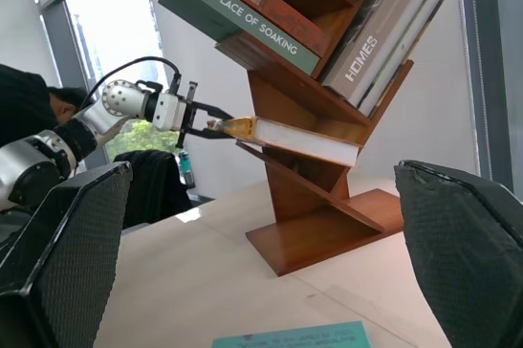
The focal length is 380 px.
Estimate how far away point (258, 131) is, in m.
0.437
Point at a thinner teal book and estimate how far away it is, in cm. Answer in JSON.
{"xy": [333, 344], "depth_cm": 32.7}
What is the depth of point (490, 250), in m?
0.064
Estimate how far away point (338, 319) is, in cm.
37.8
